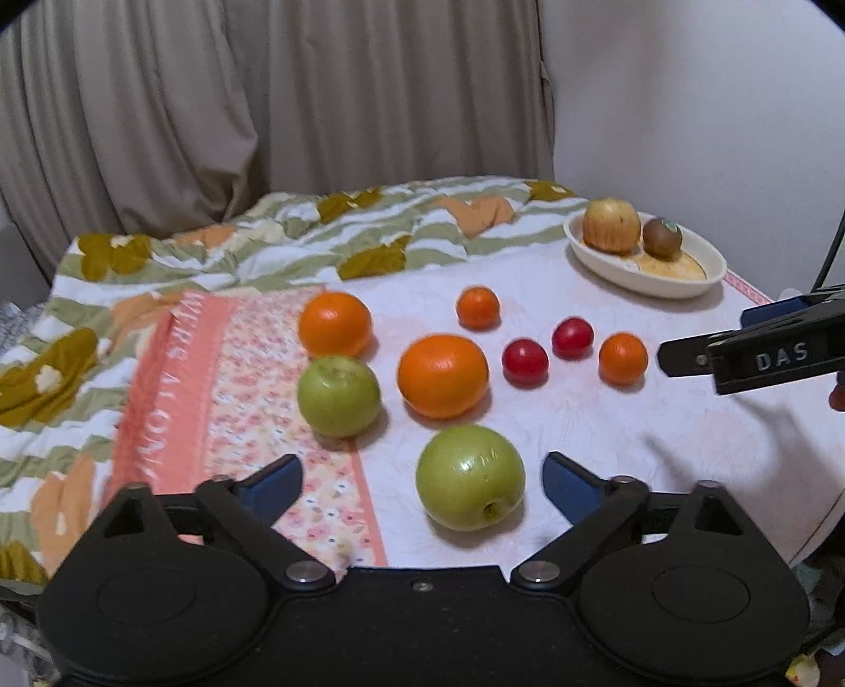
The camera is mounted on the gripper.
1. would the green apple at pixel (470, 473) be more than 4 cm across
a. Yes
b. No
a.
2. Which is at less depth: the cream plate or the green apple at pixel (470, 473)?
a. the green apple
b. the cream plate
a.
